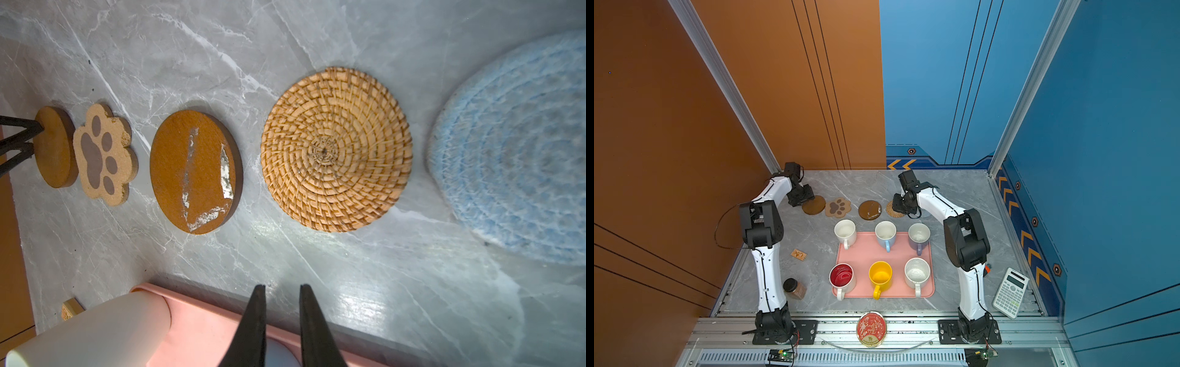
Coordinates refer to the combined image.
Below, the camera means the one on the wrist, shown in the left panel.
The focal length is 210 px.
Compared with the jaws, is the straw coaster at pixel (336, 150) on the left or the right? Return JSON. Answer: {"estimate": "right"}
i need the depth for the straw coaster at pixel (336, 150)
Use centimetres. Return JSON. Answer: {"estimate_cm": 14.4}
